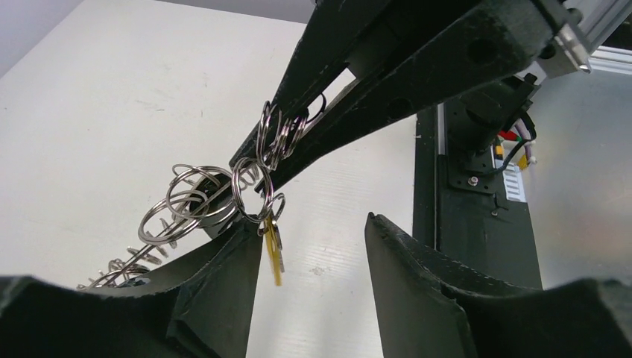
From this vantage point, how far off is the point at <556, 167>? About 50.0 cm.
From this vantage point, how far off is the point at <119, 90>? About 53.4 cm.
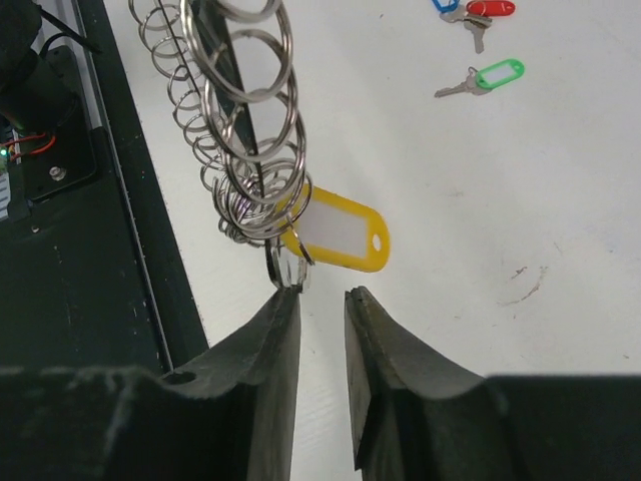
From this vantage point, how far off is the table near <602, 220>? About 32.6 cm.
From this vantage point, how far off is the green-tagged key near <492, 75>? About 39.7 cm.
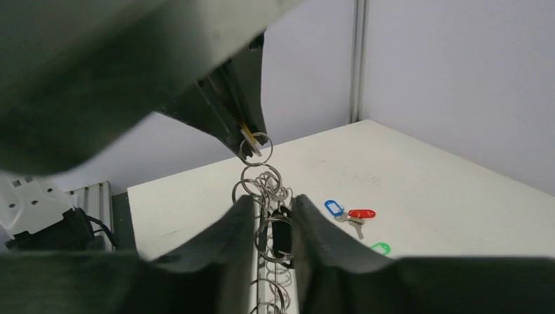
From this vantage point, how far off is the point at <214, 161>? About 80.1 cm.
From this vantage point, how far off is the loose keys near <350, 214>? About 53.2 cm.
